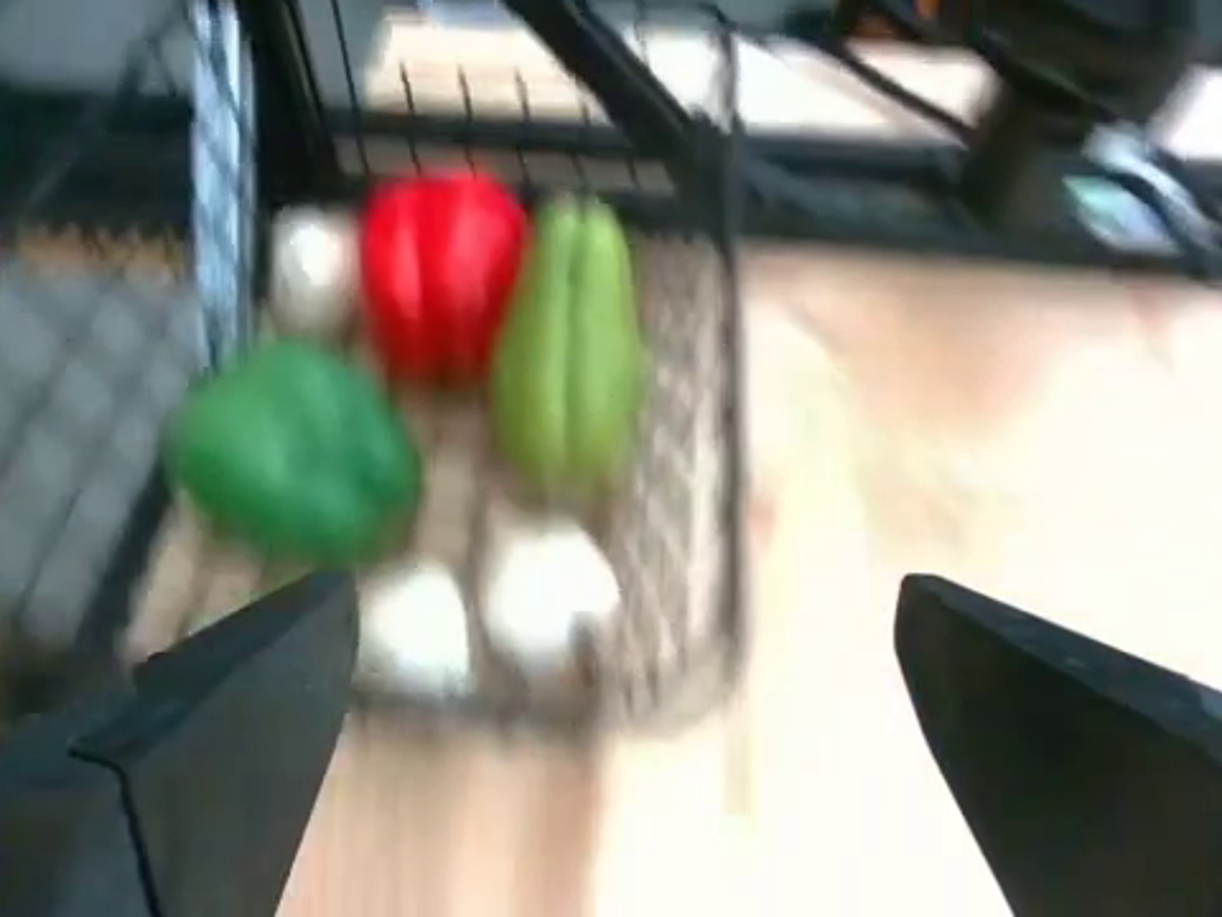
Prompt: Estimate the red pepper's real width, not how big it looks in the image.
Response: 6.0 centimetres.

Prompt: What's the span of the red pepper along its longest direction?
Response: 8.6 centimetres.

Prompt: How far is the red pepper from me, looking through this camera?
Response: 31.2 centimetres.

